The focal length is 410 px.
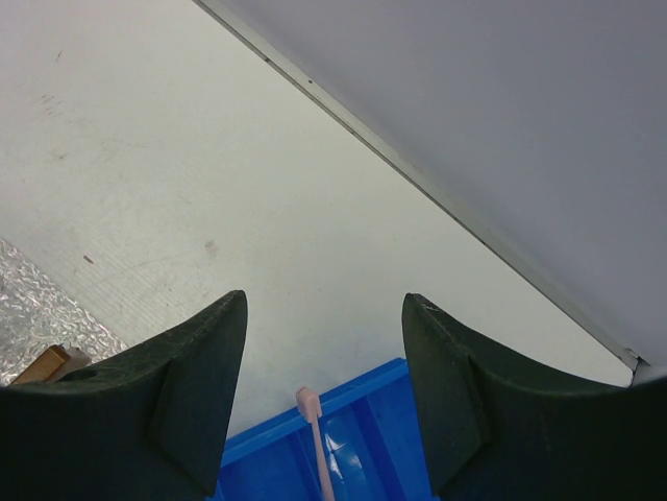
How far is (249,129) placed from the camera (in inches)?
21.47

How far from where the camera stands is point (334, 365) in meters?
0.49

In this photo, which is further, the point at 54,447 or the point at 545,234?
the point at 545,234

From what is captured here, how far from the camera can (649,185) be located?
449 millimetres

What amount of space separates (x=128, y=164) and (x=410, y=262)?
378 millimetres

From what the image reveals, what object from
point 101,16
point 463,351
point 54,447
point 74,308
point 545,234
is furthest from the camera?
point 545,234

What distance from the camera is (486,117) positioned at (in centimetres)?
50.8

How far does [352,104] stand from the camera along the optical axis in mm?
617

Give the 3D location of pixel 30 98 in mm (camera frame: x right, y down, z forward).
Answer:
(-346, -173, 467)

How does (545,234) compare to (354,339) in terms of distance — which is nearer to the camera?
(354,339)

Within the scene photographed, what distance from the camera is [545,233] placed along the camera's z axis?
1.955 ft

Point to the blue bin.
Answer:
(364, 381)

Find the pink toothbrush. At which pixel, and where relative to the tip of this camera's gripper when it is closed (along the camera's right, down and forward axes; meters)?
(316, 428), offset (-0.011, 0.150, 0.236)

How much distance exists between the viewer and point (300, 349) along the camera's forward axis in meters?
0.49

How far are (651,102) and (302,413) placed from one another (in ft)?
1.45

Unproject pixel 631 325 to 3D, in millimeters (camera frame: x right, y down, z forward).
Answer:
(467, 118, 632)

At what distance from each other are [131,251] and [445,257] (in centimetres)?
40.9

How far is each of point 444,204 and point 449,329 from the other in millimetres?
548

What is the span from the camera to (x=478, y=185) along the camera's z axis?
1.976 ft
